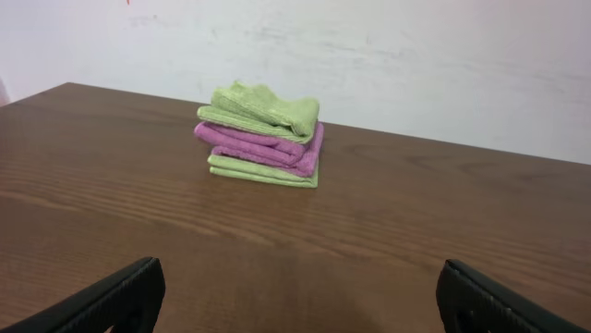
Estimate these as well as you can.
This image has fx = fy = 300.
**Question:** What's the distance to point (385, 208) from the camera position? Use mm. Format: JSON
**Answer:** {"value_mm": 404}

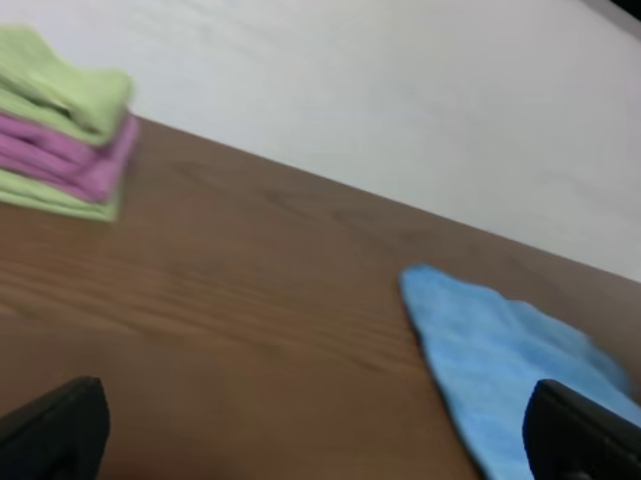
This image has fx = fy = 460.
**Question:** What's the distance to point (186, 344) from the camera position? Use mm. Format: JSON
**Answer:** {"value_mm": 316}

